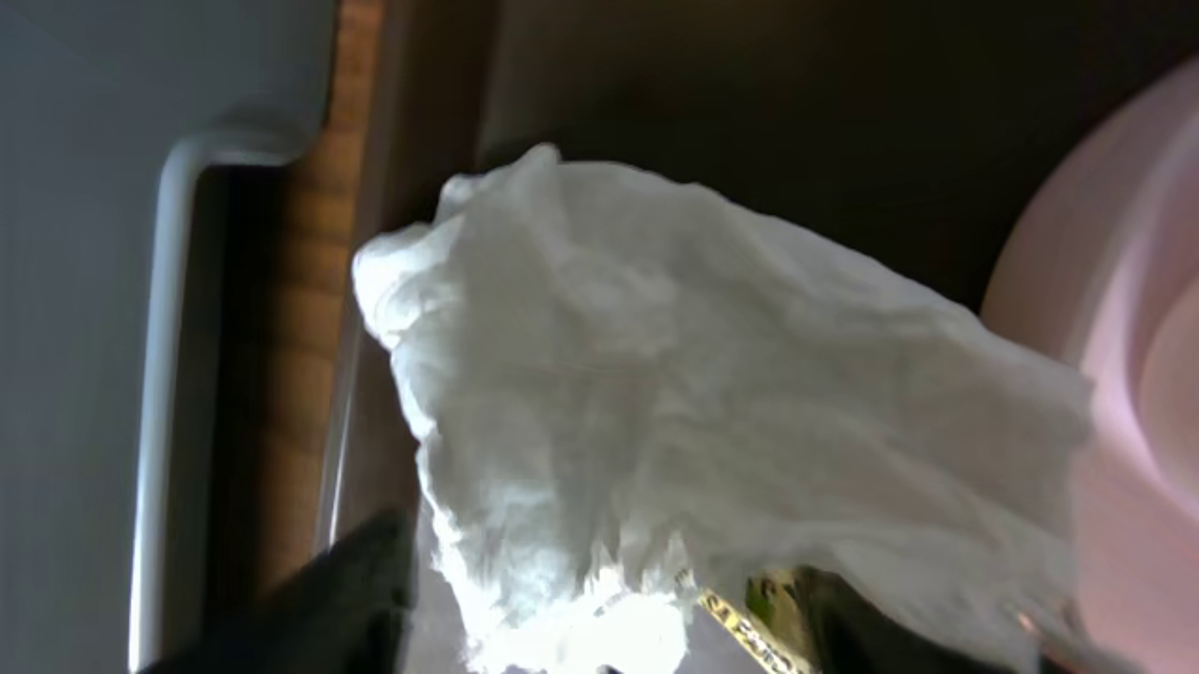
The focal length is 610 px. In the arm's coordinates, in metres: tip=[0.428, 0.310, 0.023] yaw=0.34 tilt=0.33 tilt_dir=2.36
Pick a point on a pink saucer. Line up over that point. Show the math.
Pink saucer: at (1124, 356)
Where the gripper would land: (592, 557)
Offset right in the picture ≈ 0.087 m
Offset up in the picture ≈ 0.031 m
Picture right, in the arm's axes = (cos(yaw), sin(yaw)) = (cos(0.34), sin(0.34)) = (0.943, 0.333)
Picture up, in the arm's axes = (-sin(yaw), cos(yaw)) = (-0.333, 0.943)
Move = offset right × picture right + offset up × picture up = 0.087 × (0.943, 0.333) + 0.031 × (-0.333, 0.943) = (0.072, 0.058) m
Target = tip + move = (0.428, 0.310) + (0.072, 0.058) = (0.500, 0.368) m
Distance to move = √(0.072² + 0.058²) = 0.092 m
Lined up before moving (within 0.02 m)? 0.092 ≥ 0.02, so no
